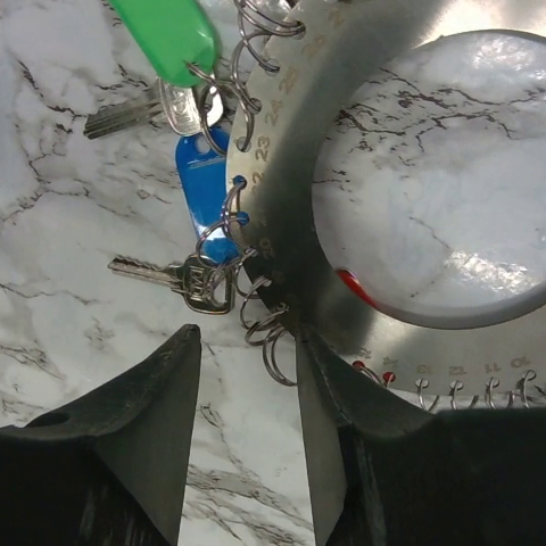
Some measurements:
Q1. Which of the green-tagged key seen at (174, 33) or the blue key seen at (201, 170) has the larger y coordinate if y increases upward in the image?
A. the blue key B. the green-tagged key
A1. B

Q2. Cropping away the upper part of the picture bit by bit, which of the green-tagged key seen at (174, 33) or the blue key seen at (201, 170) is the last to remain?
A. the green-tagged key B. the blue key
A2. B

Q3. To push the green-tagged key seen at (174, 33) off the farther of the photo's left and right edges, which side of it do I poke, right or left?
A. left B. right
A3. A

